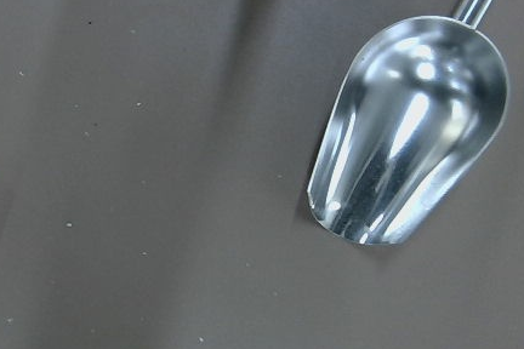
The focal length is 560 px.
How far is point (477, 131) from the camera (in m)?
0.351
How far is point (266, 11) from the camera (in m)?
0.392
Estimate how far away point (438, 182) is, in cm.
35.8
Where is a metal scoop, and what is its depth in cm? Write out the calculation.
Pixel: (410, 131)
Edge pixels: (377, 34), (507, 99)
Size in the image = √((507 − 377)² + (99 − 34)²) = 145 px
Physical size ≈ 8.7 cm
Distance = focal length × physical size ÷ size in the image = 560 × 8.7 ÷ 145 = 33.6 cm
